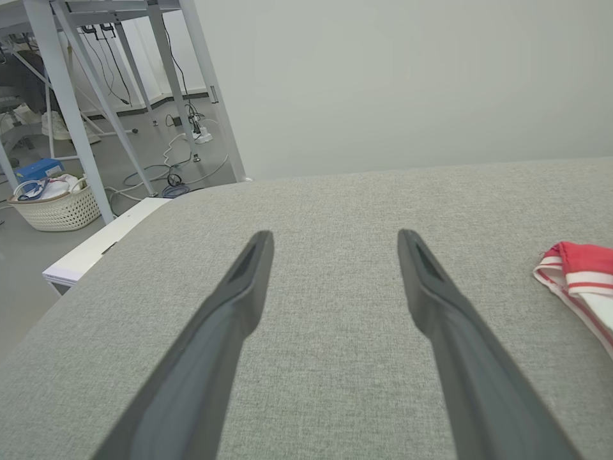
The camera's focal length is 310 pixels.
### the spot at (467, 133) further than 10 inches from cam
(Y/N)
Y

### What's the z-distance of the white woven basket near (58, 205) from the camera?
1.178 metres

